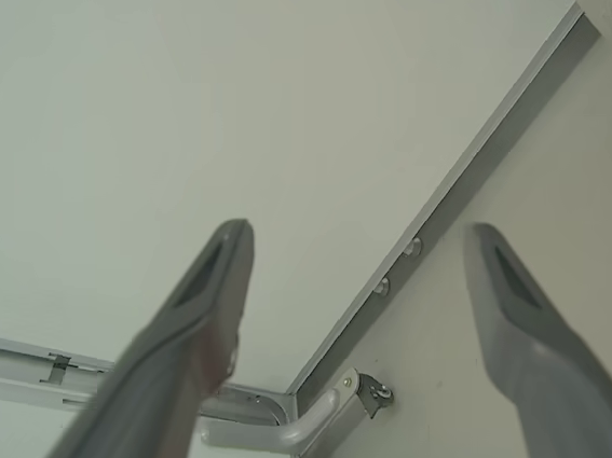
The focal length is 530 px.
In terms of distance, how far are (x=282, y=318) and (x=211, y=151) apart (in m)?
0.322

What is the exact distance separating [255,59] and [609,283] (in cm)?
46.0

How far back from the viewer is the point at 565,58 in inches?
26.18

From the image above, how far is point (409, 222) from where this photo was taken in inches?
30.51

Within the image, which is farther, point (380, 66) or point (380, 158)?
point (380, 158)

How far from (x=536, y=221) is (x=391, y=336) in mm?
324

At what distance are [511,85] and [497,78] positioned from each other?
23 mm

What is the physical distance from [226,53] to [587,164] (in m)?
0.445

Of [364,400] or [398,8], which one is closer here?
[398,8]

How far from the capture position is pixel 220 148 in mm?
677

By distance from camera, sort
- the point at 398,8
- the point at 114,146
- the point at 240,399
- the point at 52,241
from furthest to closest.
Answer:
the point at 240,399, the point at 52,241, the point at 114,146, the point at 398,8

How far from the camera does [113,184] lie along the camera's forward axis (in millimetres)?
696

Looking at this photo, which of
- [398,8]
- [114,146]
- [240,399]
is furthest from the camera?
[240,399]

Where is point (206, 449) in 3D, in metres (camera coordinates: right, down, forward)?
(-0.145, 0.328, 0.820)

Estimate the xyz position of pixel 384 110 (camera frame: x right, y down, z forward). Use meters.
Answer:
(0.102, -0.152, 0.662)

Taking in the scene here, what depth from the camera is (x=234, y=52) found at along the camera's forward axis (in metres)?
0.604

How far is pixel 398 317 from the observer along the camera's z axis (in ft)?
2.859

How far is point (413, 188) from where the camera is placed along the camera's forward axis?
737 mm

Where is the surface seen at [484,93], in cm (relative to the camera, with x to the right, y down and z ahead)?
(23.0, -17.5, 65.6)

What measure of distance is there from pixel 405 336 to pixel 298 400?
289mm

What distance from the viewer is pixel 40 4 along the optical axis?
555 millimetres

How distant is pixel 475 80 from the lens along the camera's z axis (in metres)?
0.646

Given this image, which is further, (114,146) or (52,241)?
(52,241)
